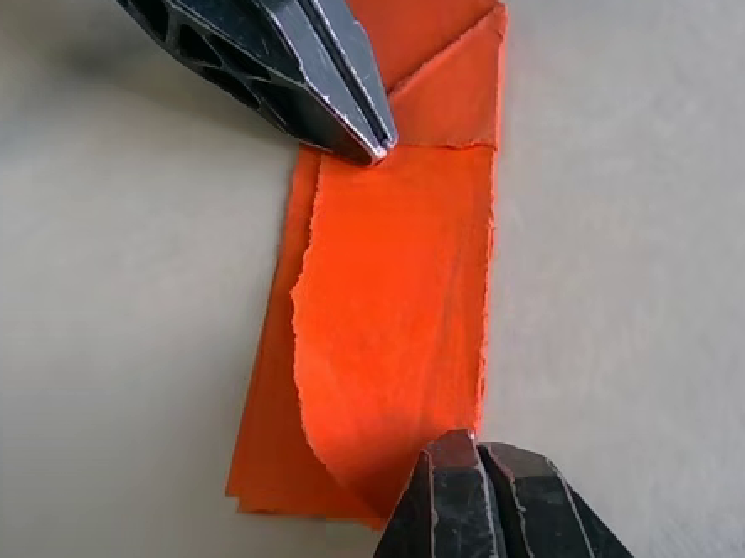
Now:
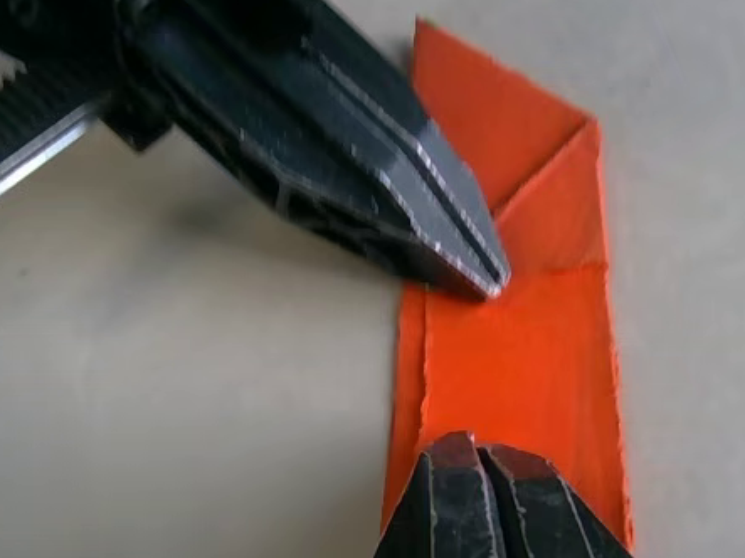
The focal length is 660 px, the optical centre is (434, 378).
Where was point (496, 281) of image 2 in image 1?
[383, 143]
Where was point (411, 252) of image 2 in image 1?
[299, 103]
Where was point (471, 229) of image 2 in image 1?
[361, 87]
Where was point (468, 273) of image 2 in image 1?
[354, 131]
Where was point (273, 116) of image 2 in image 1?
out of view
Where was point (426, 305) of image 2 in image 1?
[319, 167]
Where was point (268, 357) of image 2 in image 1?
[151, 204]
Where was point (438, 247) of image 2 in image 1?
[326, 100]
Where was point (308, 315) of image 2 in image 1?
[196, 166]
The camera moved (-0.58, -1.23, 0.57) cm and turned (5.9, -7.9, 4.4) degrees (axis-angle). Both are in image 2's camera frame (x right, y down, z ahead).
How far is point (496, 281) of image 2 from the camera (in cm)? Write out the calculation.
Match in image 1: (383, 143)
Lens distortion: small
Corrected for the turn = (383, 143) rotated by (-5.9, 7.9, -4.4) degrees = (460, 219)
Shift in y = 219 - 281 = -62 px
Pixels from centre = 219 - 378 = -159 px
Depth = (focal length * move down - pixels from centre * move ahead) / shift = (660 * (-1.23) - (-159) * 0.57) / (-62) = (-811.8 - (-90.63)) / (-62) = -721.17 / (-62) = 11.6 cm
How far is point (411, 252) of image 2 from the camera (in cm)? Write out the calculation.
Match in image 1: (299, 103)
Lens distortion: small
Corrected for the turn = (299, 103) rotated by (-5.9, 7.9, -4.4) degrees = (378, 191)
Shift in y = 191 - 252 = -61 px
Pixels from centre = 191 - 378 = -187 px
Depth = (focal length * move down - pixels from centre * move ahead) / shift = (660 * (-1.23) - (-187) * 0.57) / (-61) = (-811.8 - (-106.59)) / (-61) = -705.21 / (-61) = 11.6 cm
